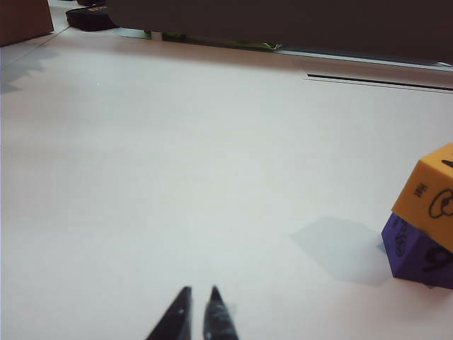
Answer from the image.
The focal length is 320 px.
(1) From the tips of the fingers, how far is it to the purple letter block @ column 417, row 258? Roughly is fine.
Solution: About 9 in
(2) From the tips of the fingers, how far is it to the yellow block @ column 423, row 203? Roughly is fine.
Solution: About 8 in
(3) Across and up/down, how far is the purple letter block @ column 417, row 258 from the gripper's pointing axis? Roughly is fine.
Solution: Right 6 in; down 4 in
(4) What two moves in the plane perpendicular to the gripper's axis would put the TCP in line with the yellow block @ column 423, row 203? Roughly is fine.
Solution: Right 6 in; down 2 in
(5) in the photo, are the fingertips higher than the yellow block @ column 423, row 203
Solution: No
